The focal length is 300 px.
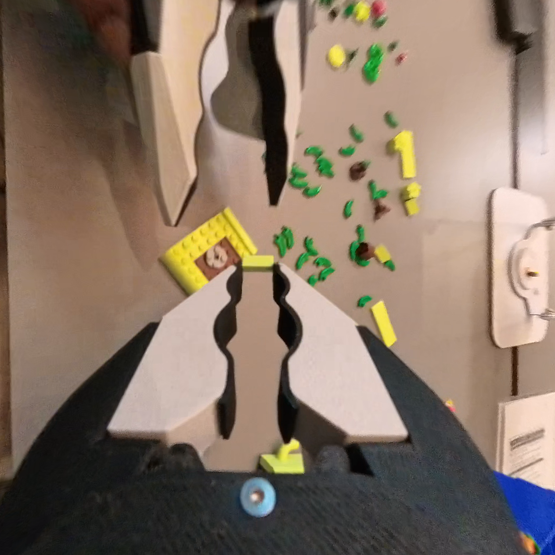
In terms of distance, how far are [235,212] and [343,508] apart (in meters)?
0.210

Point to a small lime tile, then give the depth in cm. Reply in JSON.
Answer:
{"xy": [257, 261], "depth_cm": 15.1}

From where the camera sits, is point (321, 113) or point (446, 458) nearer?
point (446, 458)

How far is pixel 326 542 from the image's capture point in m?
0.043

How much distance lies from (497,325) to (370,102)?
0.340m

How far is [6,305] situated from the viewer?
18.2 cm

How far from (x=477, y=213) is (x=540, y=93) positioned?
0.281 metres

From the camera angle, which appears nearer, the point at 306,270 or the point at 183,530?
the point at 183,530

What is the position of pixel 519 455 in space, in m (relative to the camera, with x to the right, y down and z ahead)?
(0.365, 0.272, 0.461)

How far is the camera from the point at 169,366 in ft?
0.249

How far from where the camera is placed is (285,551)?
1.65 inches

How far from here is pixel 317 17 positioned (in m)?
0.282

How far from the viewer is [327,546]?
1.69 inches

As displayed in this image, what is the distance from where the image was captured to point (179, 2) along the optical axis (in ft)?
0.350

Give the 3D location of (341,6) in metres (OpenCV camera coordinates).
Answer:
(0.058, -0.254, 0.298)

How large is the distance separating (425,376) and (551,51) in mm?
598

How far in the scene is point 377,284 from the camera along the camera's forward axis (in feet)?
1.025

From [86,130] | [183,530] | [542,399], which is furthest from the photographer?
[542,399]
